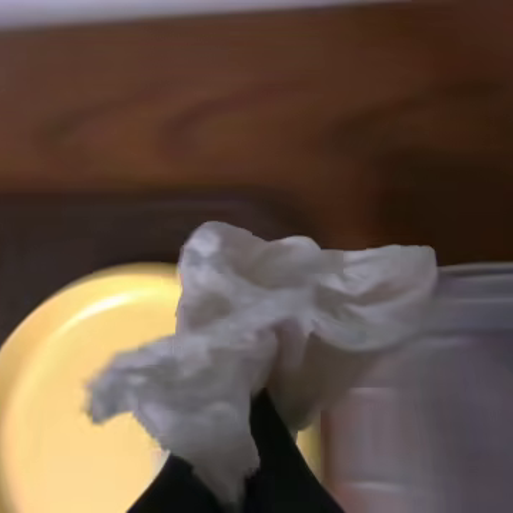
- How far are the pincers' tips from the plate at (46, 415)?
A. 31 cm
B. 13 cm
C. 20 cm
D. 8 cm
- C. 20 cm
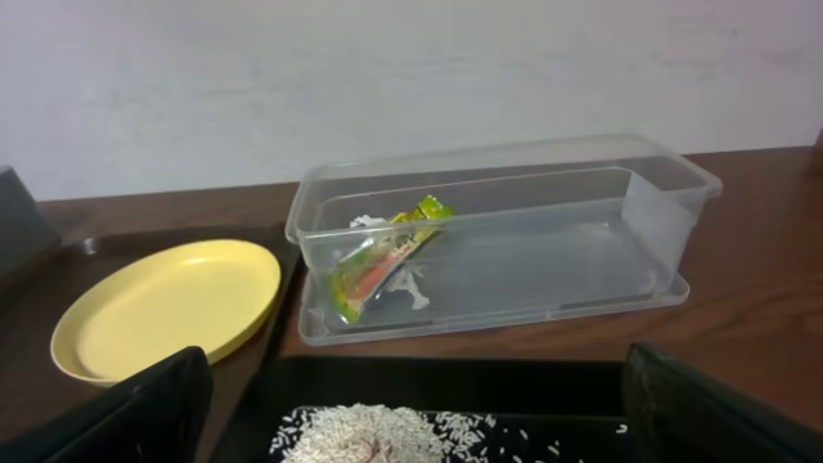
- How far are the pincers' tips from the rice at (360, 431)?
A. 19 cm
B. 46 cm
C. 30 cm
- A. 19 cm
